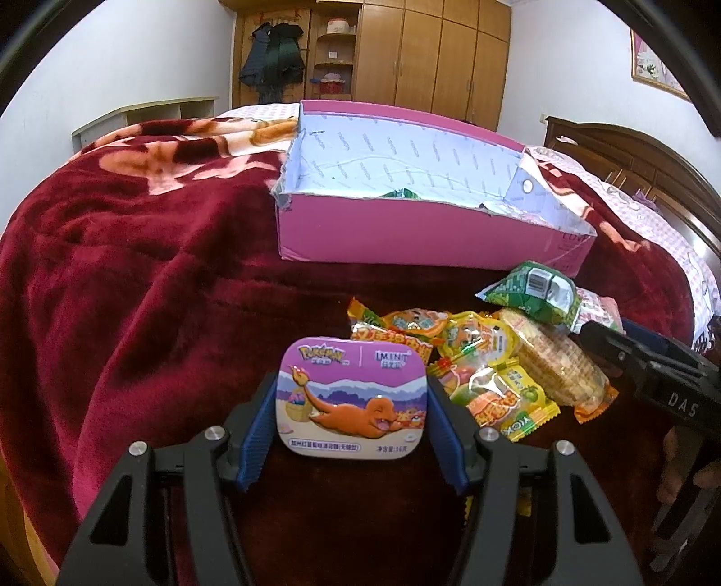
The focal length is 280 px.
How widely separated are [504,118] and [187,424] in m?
3.334

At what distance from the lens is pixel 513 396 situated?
0.359ft

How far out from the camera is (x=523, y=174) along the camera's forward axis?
26.7cm

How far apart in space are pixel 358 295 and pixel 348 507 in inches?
4.55

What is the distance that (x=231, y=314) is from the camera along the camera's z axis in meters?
0.141

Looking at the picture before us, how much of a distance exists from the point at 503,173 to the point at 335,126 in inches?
8.47

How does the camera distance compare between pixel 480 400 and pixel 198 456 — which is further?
pixel 480 400

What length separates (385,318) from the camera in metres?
0.154

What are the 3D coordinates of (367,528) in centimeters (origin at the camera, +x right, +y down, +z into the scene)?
(0.7, 7.9, 7.6)

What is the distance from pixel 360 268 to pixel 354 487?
0.128m

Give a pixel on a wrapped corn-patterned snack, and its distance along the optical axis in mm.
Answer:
[559,365], 119 mm

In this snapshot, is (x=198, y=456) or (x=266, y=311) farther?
(x=266, y=311)

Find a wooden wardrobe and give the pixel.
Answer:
(432, 49)

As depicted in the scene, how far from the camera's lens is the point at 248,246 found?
0.177 meters

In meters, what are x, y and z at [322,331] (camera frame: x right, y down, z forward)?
(-0.014, 0.012, 0.145)

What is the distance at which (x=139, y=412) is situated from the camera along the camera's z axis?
0.089 m

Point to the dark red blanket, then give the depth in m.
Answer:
[134,270], 0.135 m

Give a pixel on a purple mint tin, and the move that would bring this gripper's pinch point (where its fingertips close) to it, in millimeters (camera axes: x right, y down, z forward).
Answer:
(353,398), offset (2, -2, -32)

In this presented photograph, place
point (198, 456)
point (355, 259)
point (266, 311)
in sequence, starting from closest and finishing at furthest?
point (198, 456)
point (266, 311)
point (355, 259)

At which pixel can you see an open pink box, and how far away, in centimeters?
(405, 235), 16.3 centimeters

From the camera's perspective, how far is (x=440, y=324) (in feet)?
0.471

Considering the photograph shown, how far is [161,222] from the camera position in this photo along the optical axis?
0.540 ft
